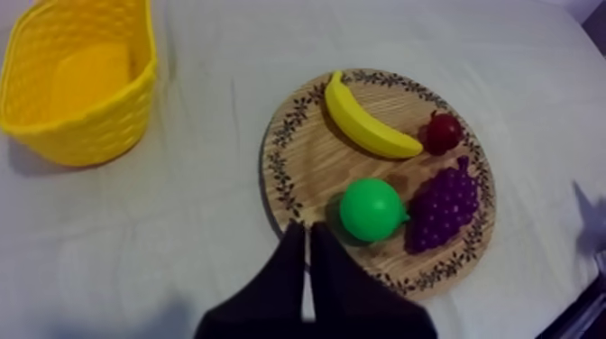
pixel column 599, row 230 depth value ... 19 in
pixel column 581, row 190 to pixel column 476, row 214 dist ... 12 in
estimated depth of pixel column 531, row 18 ... 30 in
pixel column 476, row 214 distance from lens ... 17 in
nearest pick (pixel column 62, row 163, pixel column 581, row 190) ... pixel column 62, row 163
camera-to-pixel column 334, row 90 distance ... 17 in
real distance pixel column 599, row 230 to pixel column 334, row 90 ... 22 in
pixel column 468, row 274 distance from lens ... 15 in
